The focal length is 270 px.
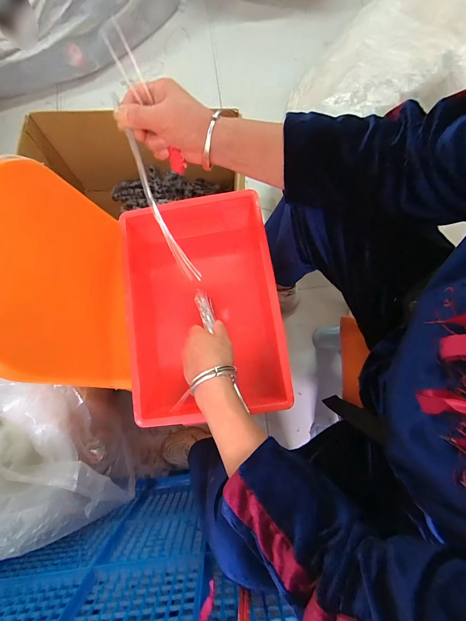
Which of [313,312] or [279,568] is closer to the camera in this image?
[279,568]

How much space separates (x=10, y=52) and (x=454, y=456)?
1524 millimetres

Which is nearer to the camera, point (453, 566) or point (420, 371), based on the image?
point (453, 566)

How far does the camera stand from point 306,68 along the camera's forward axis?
1.125 m

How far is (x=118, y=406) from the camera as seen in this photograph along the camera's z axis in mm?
656

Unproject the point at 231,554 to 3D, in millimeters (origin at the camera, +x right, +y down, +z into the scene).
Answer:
(-4, 294, 308)

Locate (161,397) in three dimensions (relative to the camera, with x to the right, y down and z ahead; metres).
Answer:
(-0.133, 0.162, 0.477)

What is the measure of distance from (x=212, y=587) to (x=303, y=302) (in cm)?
71.1

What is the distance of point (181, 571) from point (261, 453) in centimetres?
27.4

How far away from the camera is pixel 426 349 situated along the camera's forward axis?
1.051 feet

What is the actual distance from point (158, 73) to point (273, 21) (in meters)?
0.474

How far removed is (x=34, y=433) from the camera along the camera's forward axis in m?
0.480

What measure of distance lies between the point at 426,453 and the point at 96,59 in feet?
4.599

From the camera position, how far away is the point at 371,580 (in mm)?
211

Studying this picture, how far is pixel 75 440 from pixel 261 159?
1.810 ft

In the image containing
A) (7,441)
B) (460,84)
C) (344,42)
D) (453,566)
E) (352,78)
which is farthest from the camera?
(344,42)

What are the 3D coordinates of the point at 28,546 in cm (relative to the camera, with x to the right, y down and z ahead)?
(-30.3, 35.1, 36.0)

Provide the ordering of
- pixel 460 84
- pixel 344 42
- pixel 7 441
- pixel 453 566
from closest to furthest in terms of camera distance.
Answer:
pixel 453 566 → pixel 460 84 → pixel 7 441 → pixel 344 42

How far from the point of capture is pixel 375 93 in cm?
67.2

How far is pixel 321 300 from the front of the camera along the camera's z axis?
0.870 meters

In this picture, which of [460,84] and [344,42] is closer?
[460,84]

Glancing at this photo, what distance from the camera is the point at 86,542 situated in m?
0.473

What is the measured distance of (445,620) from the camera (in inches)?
6.68
